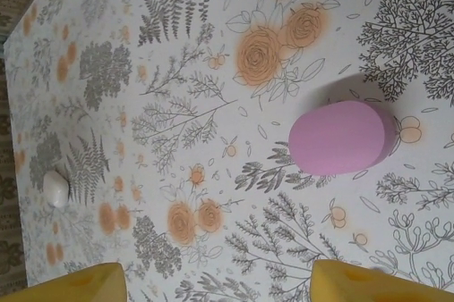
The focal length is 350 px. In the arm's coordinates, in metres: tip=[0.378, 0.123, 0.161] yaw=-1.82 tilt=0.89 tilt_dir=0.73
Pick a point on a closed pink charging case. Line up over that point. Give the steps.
Closed pink charging case: at (341, 138)
Going straight down, the gripper lands at: (403, 206)
Gap right in the image: about -0.023 m
Gap up in the image: about 0.039 m
Image right, in the arm's axes = (cos(yaw), sin(yaw)) = (cos(-1.82), sin(-1.82)) = (-0.247, -0.969)
Image up, in the arm's axes = (-sin(yaw), cos(yaw)) = (0.969, -0.247)
Move = gap right * image right + gap up * image up = -0.023 * (-0.247, -0.969) + 0.039 * (0.969, -0.247) = (0.043, 0.013) m
New position = tip + move = (0.378, 0.123) + (0.043, 0.013) = (0.421, 0.136) m
Distance to move = sqrt(0.043^2 + 0.013^2) = 0.045 m
Already lined up (within 0.02 m)? 0.045 >= 0.02, so no
